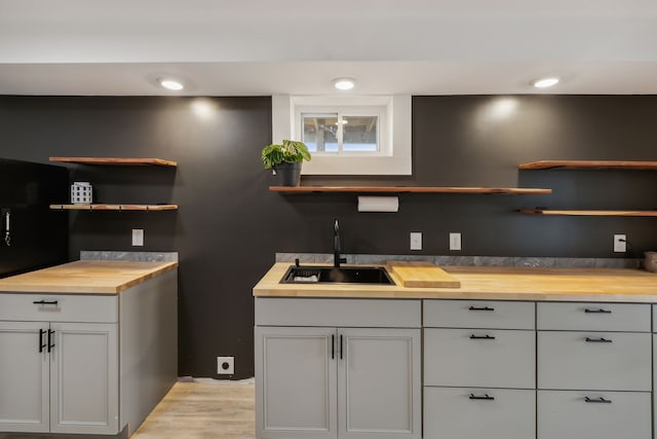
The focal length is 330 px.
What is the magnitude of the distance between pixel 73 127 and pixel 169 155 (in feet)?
2.32

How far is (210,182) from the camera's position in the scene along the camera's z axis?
2309 millimetres

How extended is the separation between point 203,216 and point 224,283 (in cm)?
49

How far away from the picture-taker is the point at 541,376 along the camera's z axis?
5.21ft

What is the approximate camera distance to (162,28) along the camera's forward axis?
70.1 inches

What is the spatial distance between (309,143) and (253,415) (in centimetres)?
183

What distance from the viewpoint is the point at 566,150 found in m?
2.23

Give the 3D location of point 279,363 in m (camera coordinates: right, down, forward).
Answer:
(-0.24, 0.72, 1.65)

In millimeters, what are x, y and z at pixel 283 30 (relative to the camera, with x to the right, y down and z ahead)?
(-241, -1019, 1775)

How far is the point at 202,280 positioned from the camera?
7.64ft

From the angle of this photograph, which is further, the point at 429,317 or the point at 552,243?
the point at 552,243

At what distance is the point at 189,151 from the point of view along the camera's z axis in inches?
90.9

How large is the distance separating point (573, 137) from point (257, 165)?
216 cm

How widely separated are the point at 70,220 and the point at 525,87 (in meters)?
3.20

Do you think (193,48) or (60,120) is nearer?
(193,48)

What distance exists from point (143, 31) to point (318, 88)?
1019mm

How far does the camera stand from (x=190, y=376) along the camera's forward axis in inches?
91.6

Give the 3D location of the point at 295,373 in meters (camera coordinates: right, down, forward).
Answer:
(-0.17, 0.77, 1.65)

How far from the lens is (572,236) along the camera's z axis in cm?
223

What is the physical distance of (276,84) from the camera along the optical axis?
2.08m

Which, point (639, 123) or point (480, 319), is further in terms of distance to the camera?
point (639, 123)
